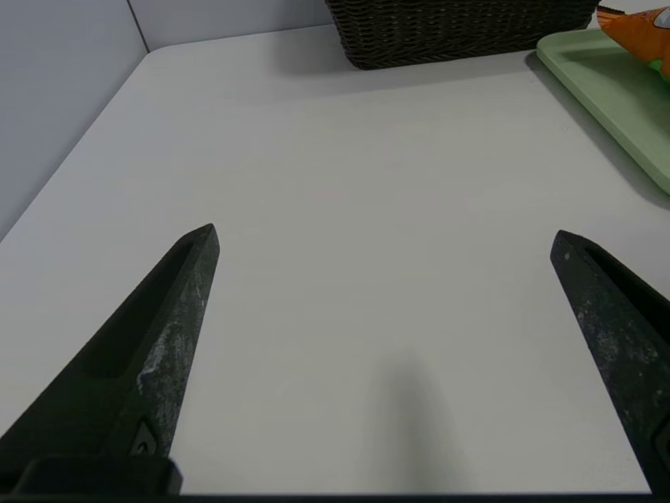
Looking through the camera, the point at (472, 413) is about 0.179 m away.
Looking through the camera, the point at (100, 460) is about 0.062 m away.
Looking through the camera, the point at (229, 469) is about 0.177 m away.
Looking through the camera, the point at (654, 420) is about 0.081 m away.
